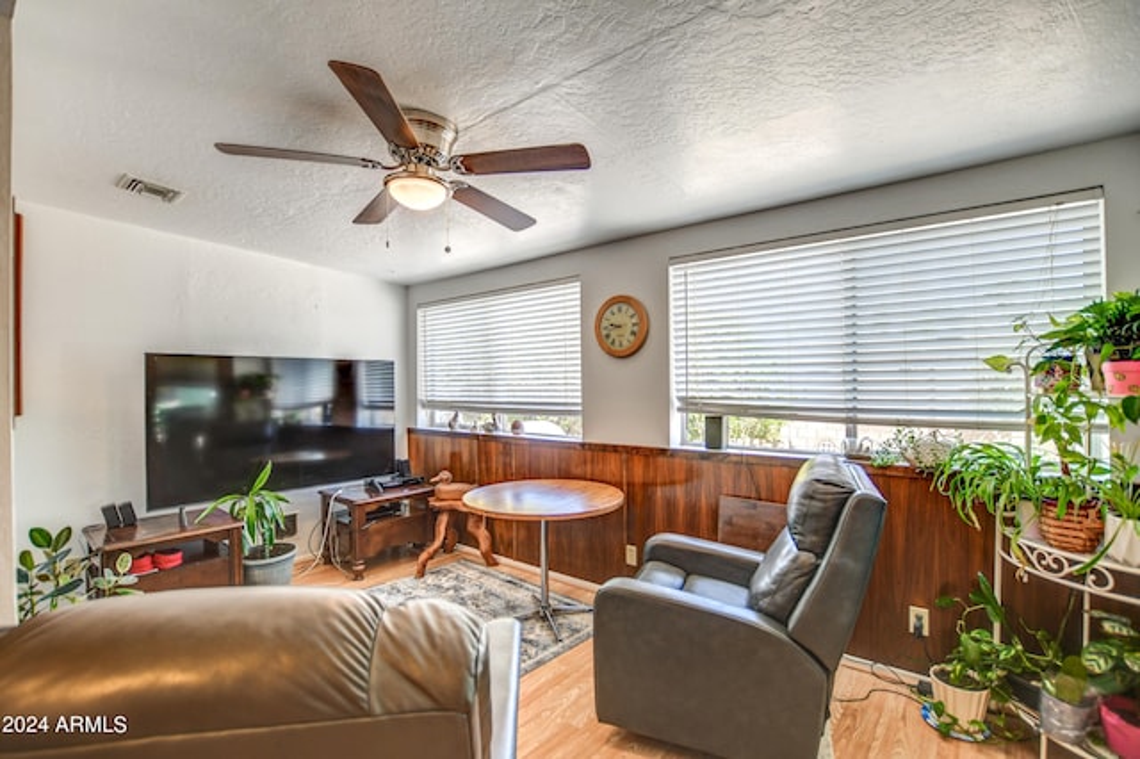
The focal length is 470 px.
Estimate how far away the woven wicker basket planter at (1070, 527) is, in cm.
158.5
